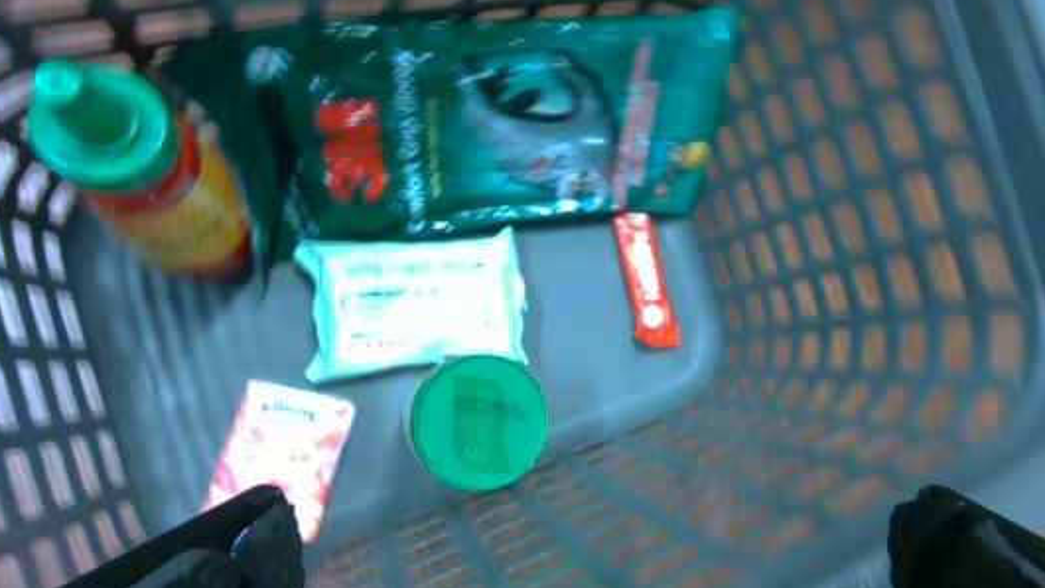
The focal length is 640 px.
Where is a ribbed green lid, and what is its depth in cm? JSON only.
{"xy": [101, 123], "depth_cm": 19.8}
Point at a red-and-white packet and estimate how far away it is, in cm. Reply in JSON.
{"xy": [290, 431], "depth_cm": 34.8}
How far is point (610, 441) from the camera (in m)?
0.406
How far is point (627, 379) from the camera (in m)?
0.419
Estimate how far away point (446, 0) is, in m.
0.278
